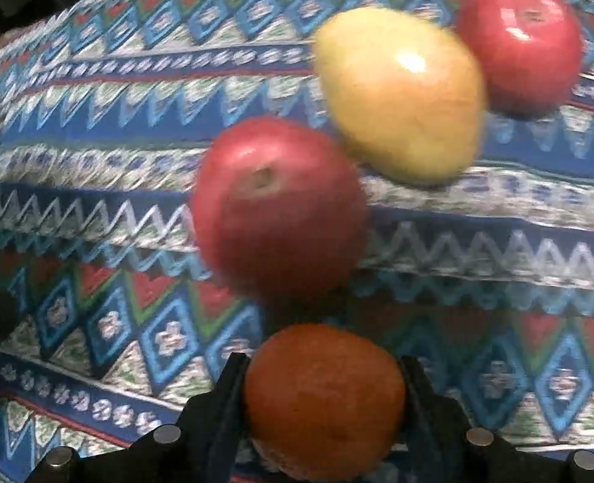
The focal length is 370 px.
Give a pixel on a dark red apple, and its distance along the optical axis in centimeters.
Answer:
[277,207], 11.2 centimeters

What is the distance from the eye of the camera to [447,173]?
136 mm

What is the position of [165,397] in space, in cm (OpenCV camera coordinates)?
(-5.9, 6.7, 14.7)

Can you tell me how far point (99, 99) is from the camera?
0.210 m

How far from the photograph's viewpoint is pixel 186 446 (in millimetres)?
73

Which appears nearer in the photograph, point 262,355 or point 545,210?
point 262,355

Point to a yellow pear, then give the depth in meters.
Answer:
[401, 95], 0.119 meters

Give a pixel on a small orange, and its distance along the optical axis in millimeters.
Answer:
[323,401], 86 millimeters

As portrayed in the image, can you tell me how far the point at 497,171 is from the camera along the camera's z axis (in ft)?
0.521

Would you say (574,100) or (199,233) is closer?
(199,233)

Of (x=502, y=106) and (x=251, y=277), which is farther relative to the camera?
(x=502, y=106)

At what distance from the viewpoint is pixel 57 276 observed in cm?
17.5

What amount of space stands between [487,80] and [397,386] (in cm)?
14.1

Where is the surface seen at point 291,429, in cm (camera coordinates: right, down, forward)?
(-0.2, 4.8, 8.7)

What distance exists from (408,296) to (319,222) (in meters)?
0.061

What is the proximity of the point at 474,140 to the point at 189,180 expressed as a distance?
0.135 m

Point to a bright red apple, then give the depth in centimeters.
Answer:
(522, 40), 12.3 centimeters

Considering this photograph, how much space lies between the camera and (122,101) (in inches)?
8.21

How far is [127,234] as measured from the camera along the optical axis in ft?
0.591

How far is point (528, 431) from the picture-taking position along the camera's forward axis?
0.115 metres

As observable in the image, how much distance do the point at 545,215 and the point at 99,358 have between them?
0.224 meters
